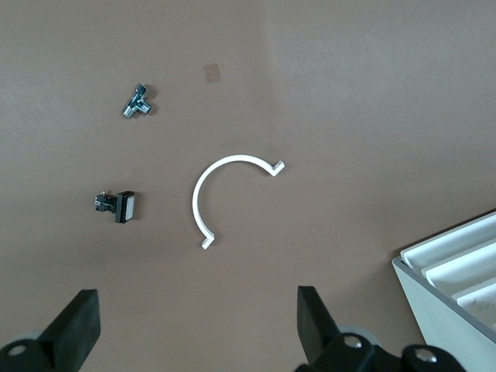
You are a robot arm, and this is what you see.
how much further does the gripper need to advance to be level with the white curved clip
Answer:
Roughly 40.4 centimeters.
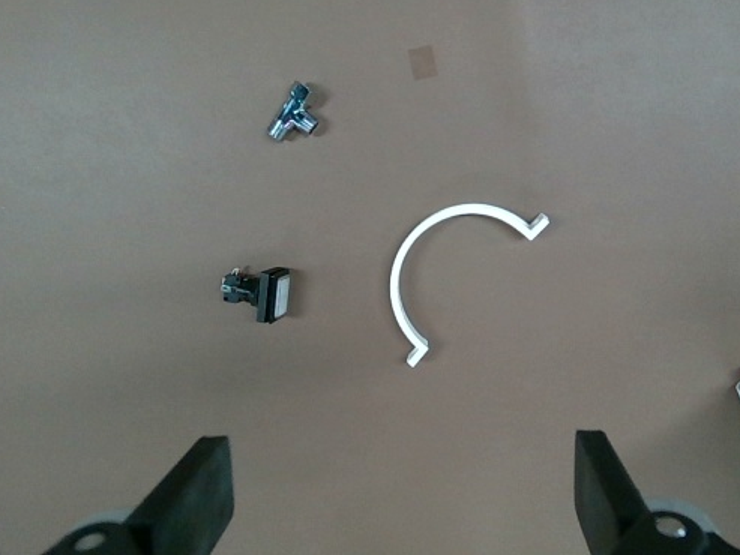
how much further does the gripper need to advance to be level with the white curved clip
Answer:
Roughly 40.4 centimeters.
